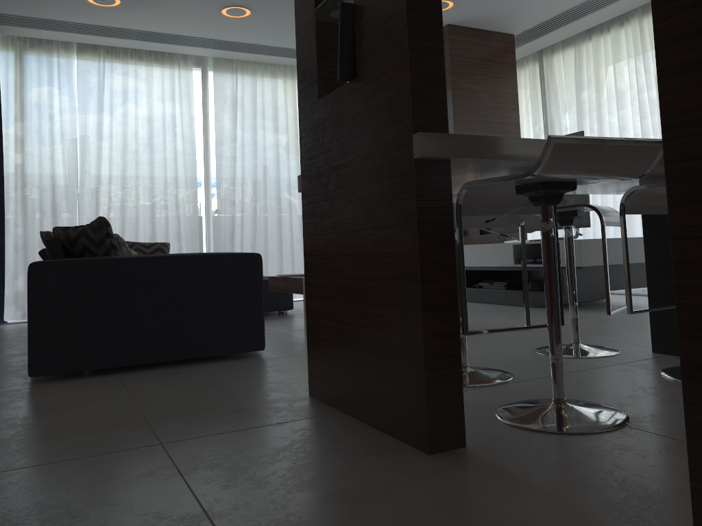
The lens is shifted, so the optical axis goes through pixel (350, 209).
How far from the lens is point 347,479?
129cm

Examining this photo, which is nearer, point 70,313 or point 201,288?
point 70,313

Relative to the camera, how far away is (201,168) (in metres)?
6.31

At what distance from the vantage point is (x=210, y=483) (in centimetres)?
129

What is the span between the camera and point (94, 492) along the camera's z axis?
127 centimetres

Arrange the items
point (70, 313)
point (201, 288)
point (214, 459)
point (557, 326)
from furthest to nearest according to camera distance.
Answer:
point (201, 288), point (70, 313), point (557, 326), point (214, 459)

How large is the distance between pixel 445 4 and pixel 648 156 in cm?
390

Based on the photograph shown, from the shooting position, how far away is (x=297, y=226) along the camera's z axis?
6570mm

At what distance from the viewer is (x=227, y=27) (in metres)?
5.46

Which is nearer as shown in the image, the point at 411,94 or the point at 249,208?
the point at 411,94

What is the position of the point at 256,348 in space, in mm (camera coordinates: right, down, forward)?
(-451, 663, 2878)

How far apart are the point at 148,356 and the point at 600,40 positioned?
17.1ft

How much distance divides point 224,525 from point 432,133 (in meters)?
0.94

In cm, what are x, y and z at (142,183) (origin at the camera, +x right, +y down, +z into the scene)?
(-206, -25, 596)

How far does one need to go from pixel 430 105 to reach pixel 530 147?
31cm

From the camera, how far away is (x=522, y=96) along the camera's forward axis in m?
6.88

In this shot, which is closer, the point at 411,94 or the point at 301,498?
the point at 301,498

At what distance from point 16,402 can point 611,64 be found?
561cm

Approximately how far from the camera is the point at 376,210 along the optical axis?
163 centimetres

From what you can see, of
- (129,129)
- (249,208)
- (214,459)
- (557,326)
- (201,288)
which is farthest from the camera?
(249,208)

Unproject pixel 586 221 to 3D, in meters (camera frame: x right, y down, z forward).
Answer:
(1.70, 0.09, 4.36)

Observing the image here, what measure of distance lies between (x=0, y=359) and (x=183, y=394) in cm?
158

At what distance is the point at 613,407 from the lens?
173 cm
